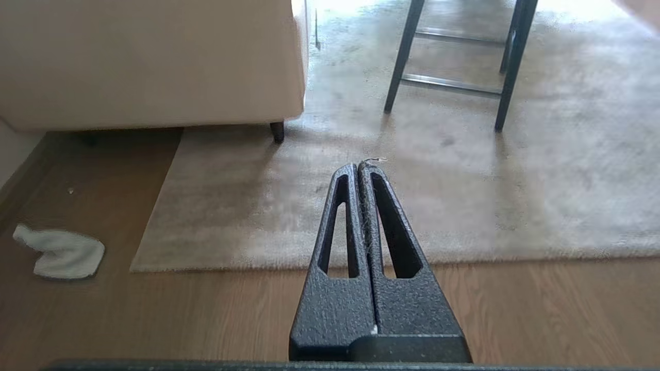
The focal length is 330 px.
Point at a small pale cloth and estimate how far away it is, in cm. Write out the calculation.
Pixel: (59, 252)
Edges: (53, 278), (60, 230)
Span in pixels = sqrt((60 - 53)**2 + (278 - 230)**2) = 49 px
Actual span ~ 12.1 cm
Distance = focal length * actual span / span in pixels = 330 * 12.1 / 49 = 81.5 cm
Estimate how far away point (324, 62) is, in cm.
140.5
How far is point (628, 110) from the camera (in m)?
1.145
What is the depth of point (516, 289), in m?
0.766
